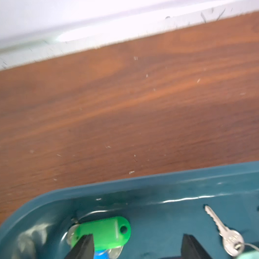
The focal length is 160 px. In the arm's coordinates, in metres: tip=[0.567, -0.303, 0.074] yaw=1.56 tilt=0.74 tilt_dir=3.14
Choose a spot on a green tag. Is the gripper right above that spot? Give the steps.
Green tag: pixel (105, 231)
Where the gripper would land: (134, 223)
Offset right in the picture ≈ -0.023 m
Offset up in the picture ≈ -0.004 m
Picture right, in the arm's axes = (cos(yaw), sin(yaw)) = (cos(1.56), sin(1.56)) = (0.011, 1.000)
Picture up, in the arm's axes = (-sin(yaw), cos(yaw)) = (-1.000, 0.011)
Move = offset right × picture right + offset up × picture up = -0.023 × (0.011, 1.000) + (-0.004) × (-1.000, 0.011) = (0.004, -0.023) m
Target = tip + move = (0.567, -0.303) + (0.004, -0.023) = (0.571, -0.326) m
Distance to move = √(0.004² + (-0.023)²) = 0.023 m
Lined up (within 0.02 m)? 0.023 ≥ 0.02, so no
